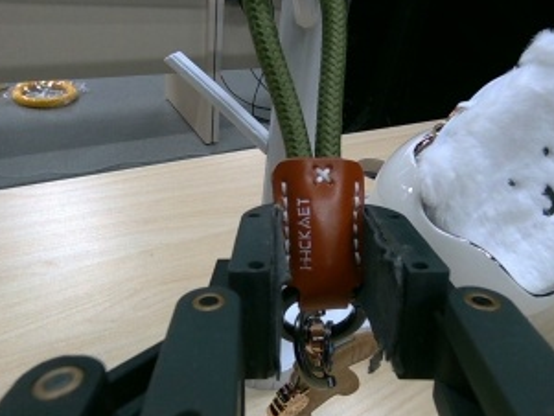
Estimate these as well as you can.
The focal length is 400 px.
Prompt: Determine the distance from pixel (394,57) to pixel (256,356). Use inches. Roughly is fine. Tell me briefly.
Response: It comes to 53 inches.

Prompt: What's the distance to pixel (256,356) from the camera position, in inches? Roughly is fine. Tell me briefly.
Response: It's about 3 inches away.

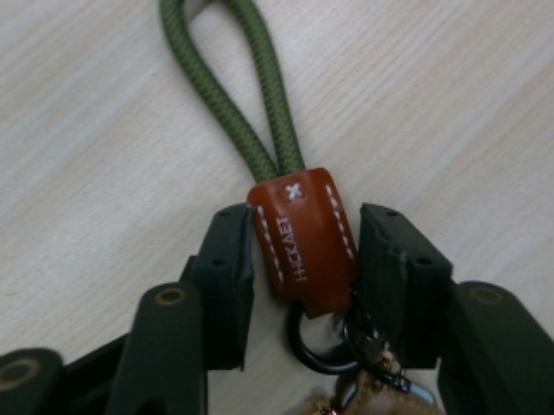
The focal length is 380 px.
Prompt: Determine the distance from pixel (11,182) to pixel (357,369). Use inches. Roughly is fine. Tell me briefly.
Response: It comes to 5 inches.

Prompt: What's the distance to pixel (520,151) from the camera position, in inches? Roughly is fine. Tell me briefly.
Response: It's about 5 inches away.

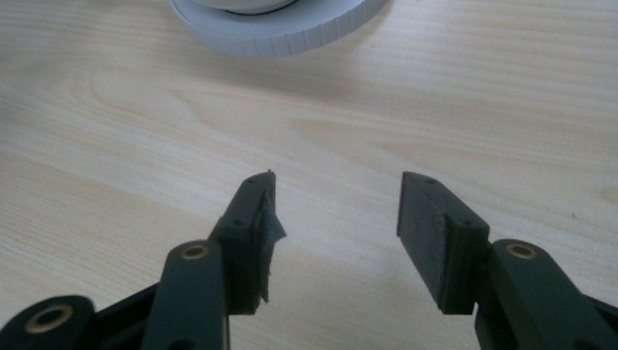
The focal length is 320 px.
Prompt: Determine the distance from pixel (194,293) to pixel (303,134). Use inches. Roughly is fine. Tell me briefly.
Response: It comes to 5 inches.

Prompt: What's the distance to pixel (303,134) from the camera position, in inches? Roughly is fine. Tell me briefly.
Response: It's about 7 inches away.

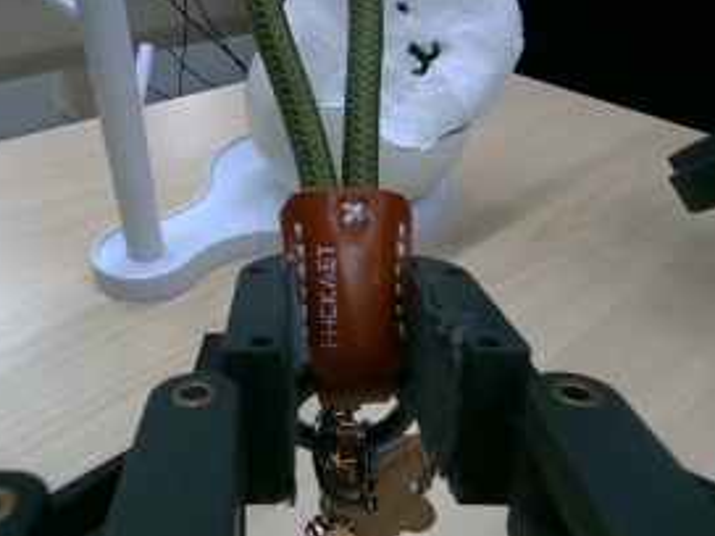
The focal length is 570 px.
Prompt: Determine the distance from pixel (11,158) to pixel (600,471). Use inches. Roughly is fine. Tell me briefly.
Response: It comes to 18 inches.

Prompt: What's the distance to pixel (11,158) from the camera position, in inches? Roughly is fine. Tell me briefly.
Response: It's about 16 inches away.

